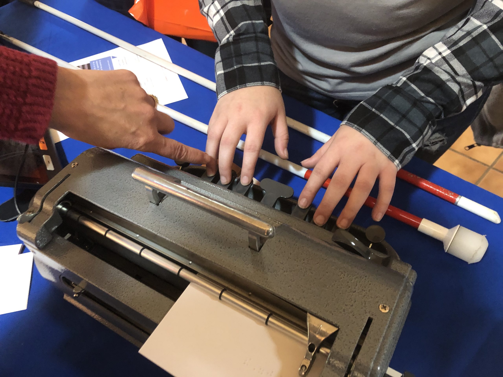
<question>In this image, is the white cane tip seen at (468, 245) narrower than 0.06m?</question>
<answer>Yes.</answer>
<question>Estimate the actual length of the red section of cane seen at (389, 211).</question>
<answer>0.147m.</answer>
<question>Please report the distance between the lens and the red section of cane seen at (389, 211).</question>
<answer>0.461m.</answer>
